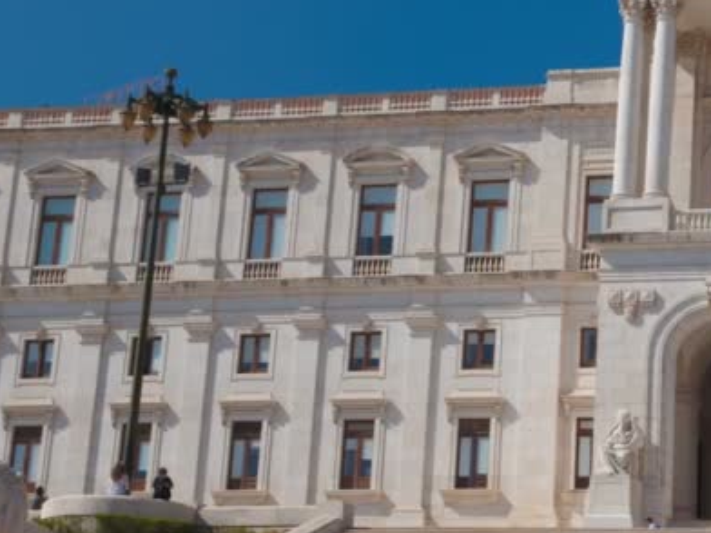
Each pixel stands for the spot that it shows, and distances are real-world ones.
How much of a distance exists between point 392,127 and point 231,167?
4780mm

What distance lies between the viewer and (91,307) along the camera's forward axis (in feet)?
200

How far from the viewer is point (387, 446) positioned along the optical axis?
57.9 meters

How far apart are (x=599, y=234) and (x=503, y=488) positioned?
8.06 metres

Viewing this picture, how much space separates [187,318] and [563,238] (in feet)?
34.4

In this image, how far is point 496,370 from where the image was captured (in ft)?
190

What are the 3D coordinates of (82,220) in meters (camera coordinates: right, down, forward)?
(-7.76, -1.32, 62.59)

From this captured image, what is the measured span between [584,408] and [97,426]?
13.4 meters

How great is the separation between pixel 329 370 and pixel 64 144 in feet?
35.6

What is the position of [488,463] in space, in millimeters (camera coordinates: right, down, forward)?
(3444, 5085, 57024)

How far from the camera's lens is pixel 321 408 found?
58.7 metres

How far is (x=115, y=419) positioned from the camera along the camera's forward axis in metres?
60.1

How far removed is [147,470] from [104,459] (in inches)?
55.2

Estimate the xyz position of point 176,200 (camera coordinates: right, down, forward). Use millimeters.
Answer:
(-5054, -1873, 62314)

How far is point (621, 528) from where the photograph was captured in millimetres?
46394

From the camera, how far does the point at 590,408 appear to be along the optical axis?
56428 millimetres

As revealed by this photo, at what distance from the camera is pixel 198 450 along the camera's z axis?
194ft

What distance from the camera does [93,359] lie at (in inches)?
2389
